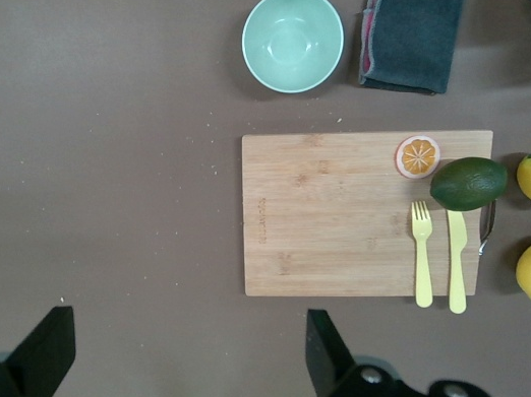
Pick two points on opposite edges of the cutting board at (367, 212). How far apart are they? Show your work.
Physical size: about 23.6 cm
Edges: (367, 133), (367, 295)
Size in the image = 295 - 133 = 162 px
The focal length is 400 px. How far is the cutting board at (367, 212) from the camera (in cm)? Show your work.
Depth = focal length * physical size / size in the image = 400 * 23.6 / 162 = 58.3 cm
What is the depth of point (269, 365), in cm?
62.2
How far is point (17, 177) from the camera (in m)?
0.587
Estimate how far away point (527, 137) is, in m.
0.522
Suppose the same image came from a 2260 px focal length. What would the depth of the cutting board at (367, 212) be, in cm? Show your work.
Depth = focal length * physical size / size in the image = 2260 * 23.6 / 162 = 329.2 cm
